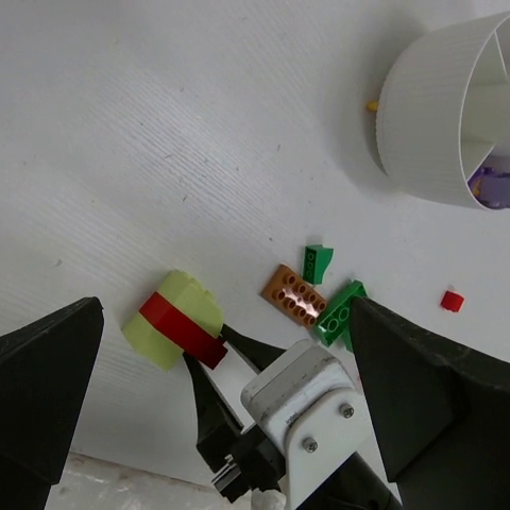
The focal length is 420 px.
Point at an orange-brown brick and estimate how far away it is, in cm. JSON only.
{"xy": [286, 291], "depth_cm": 35.6}
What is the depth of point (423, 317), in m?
0.492
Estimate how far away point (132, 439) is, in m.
0.324
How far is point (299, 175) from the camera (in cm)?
34.4
